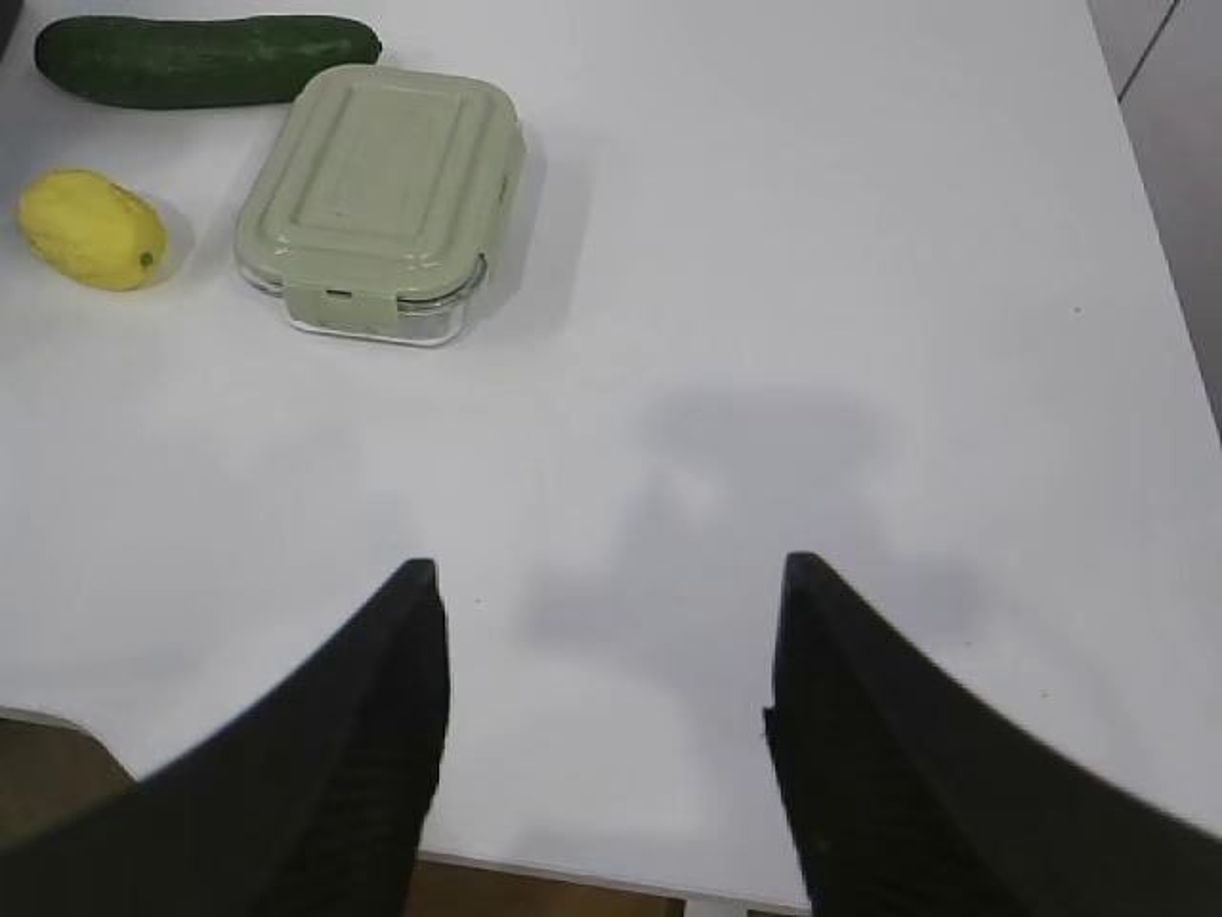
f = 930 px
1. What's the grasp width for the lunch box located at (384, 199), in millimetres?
The lunch box located at (384, 199): about 109 millimetres.
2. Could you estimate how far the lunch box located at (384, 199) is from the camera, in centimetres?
39.9 centimetres, roughly.
